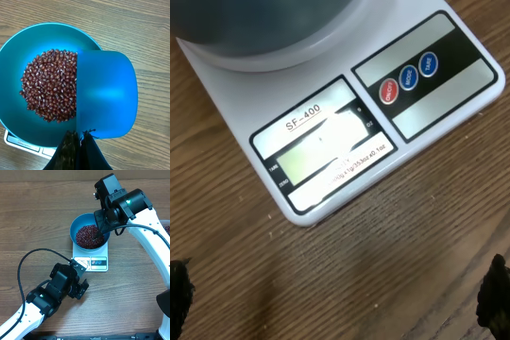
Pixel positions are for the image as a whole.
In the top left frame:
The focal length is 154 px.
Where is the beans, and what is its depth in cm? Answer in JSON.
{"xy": [50, 85], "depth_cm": 24.5}
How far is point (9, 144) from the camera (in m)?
0.29
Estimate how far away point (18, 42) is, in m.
0.21
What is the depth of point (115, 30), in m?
0.30
